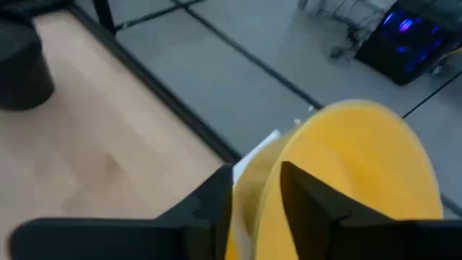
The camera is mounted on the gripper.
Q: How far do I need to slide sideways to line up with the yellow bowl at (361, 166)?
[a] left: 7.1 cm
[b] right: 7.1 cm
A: b
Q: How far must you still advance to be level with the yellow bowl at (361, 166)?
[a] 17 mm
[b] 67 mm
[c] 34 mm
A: c
